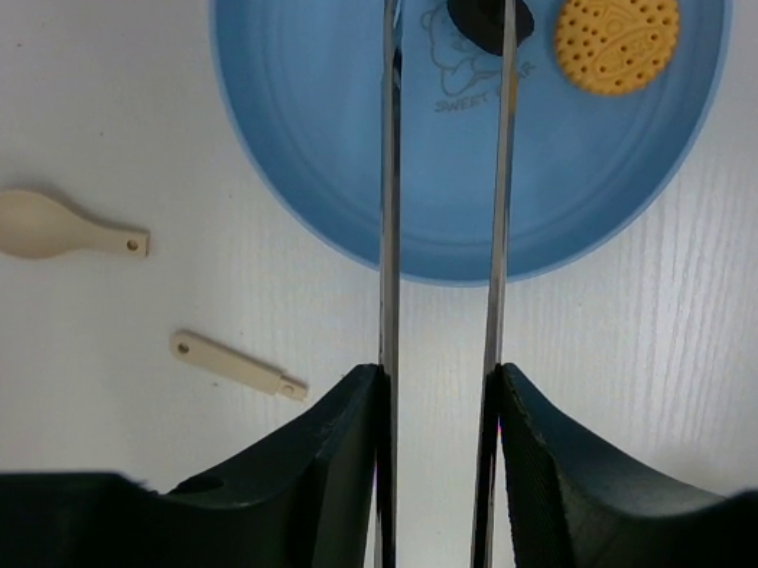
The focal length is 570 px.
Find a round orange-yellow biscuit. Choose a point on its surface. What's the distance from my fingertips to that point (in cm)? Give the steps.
Where the fingertips would meet: pixel (435, 378), depth ≈ 14.9 cm
Round orange-yellow biscuit: pixel (615, 41), depth ≈ 22.2 cm
Forward = object depth - fingertip depth = 22.2 - 14.9 = 7.3 cm
Right of the fingertips ≈ 7.2 cm
Down from the fingertips ≈ -12.4 cm
Distance = √(forward² + right² + down²) = √(7.3² + 7.2² + (-12.4)²) = 16.1 cm
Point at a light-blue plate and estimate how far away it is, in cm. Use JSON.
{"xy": [298, 22], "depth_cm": 23.5}
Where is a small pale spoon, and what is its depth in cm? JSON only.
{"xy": [25, 224], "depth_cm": 26.4}
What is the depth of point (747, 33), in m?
0.234
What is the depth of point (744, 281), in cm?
26.4
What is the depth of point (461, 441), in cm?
29.7
